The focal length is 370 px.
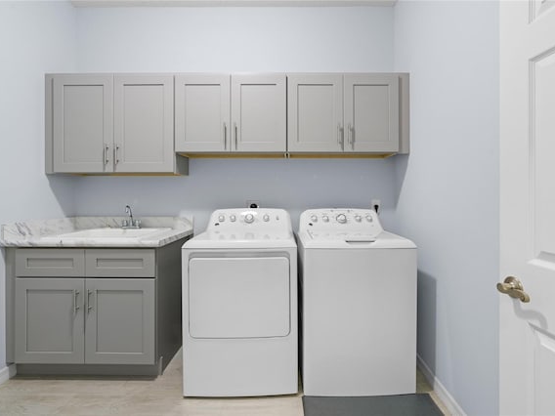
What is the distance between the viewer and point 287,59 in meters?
2.94

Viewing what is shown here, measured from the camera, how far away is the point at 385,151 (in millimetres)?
2580

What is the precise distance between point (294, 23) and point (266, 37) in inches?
9.8

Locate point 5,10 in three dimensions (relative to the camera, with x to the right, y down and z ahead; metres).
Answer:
(-1.63, -1.19, 2.28)

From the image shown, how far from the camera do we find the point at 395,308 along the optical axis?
6.68ft

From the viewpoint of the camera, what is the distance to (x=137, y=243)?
2.26 m

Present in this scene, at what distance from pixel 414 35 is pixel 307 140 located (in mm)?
988

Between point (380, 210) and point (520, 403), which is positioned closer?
point (520, 403)

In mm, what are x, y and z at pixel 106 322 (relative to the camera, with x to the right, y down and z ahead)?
(-1050, 705, 2302)

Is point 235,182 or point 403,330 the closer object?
point 403,330

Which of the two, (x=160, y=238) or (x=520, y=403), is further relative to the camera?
(x=160, y=238)

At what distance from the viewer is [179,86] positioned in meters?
2.60

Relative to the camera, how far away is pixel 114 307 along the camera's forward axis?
230 centimetres

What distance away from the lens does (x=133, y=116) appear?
2623mm

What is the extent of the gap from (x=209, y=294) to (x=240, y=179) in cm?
115

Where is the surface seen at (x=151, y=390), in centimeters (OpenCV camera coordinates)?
(-75, 108, 222)

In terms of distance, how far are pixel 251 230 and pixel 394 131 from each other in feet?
4.01

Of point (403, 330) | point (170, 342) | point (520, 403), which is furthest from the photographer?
point (170, 342)

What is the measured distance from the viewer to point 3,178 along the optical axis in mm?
2294

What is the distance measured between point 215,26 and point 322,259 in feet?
6.85

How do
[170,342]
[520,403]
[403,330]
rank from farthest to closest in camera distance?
1. [170,342]
2. [403,330]
3. [520,403]

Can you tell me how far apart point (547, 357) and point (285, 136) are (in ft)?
6.56

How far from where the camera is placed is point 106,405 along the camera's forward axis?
81.2 inches
